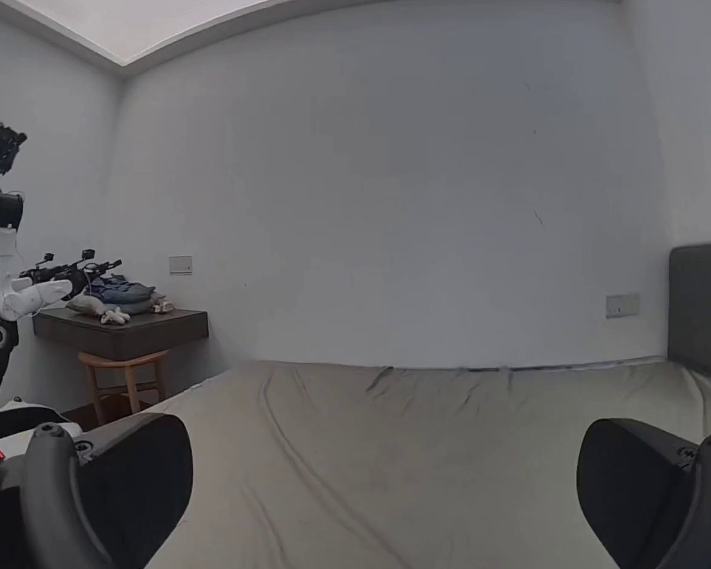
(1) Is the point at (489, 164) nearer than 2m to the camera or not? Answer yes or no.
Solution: Yes.
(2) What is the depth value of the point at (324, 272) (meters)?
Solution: About 1.55m.
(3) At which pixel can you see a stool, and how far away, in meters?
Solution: (123, 379), 1.27m
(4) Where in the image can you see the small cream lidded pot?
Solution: There isn't a small cream lidded pot in this view.
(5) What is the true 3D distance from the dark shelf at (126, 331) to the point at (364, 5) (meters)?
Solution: About 1.94m.
